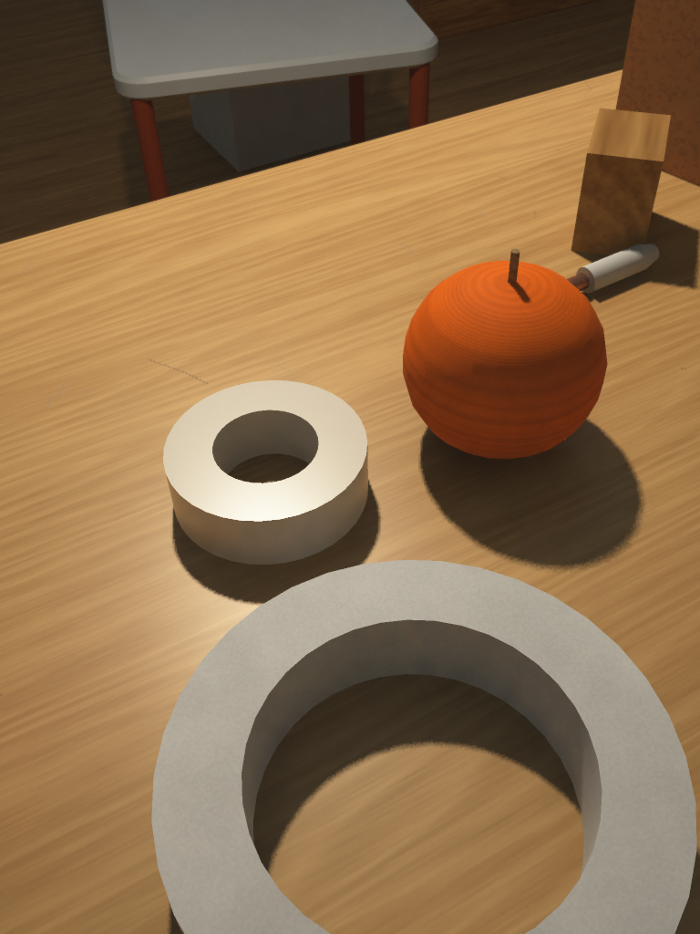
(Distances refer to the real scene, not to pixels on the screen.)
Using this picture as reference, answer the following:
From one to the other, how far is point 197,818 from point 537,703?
85 mm

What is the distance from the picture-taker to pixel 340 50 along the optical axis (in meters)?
1.203

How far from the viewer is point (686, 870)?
17.7cm

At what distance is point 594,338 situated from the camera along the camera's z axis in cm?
26.3

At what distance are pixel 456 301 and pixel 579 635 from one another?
10.3 cm

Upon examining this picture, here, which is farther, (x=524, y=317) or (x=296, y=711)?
(x=524, y=317)

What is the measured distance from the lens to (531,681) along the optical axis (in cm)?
21.7

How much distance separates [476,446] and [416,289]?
0.113 meters

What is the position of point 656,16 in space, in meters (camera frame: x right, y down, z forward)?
(0.133, -0.195, 0.393)

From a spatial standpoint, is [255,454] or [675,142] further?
[675,142]

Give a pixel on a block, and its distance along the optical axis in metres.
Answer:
(620, 181), 0.354 metres

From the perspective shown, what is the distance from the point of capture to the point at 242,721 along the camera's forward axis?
202mm

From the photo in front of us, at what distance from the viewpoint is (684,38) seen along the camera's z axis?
0.388 meters

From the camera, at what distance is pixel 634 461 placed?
0.954 feet

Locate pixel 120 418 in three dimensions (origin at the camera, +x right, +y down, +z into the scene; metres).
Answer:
(-0.079, -0.017, 0.313)

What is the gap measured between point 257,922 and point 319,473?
4.92 inches

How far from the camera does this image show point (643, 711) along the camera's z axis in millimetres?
201

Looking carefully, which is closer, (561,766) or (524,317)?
(561,766)
